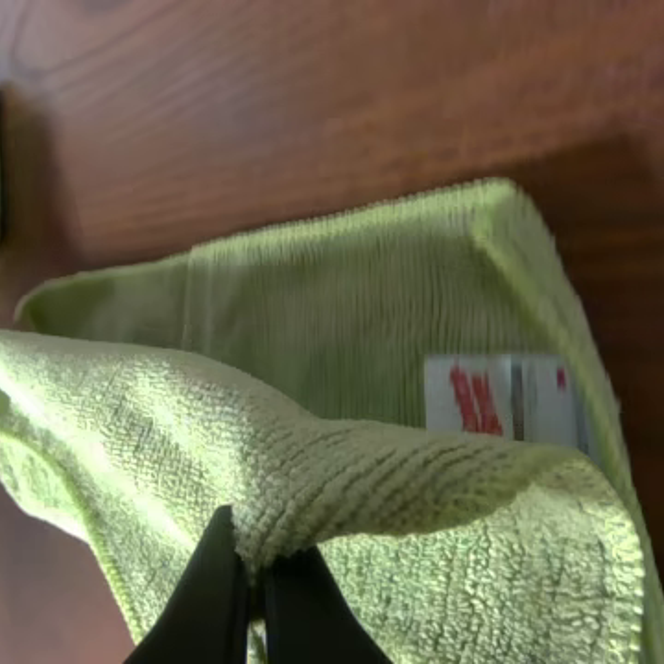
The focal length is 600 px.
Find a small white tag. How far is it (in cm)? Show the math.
Pixel: (502, 395)
Edges: (425, 381), (585, 409)
Apparent span = √((585 − 425)² + (409 − 381)²) = 162 px
Real span ≈ 3.3 cm
Depth = focal length × real span ÷ apparent span = 600 × 3.3 ÷ 162 = 12.2 cm
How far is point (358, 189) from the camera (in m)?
0.163
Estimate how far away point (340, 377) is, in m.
0.160
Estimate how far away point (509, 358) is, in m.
0.122
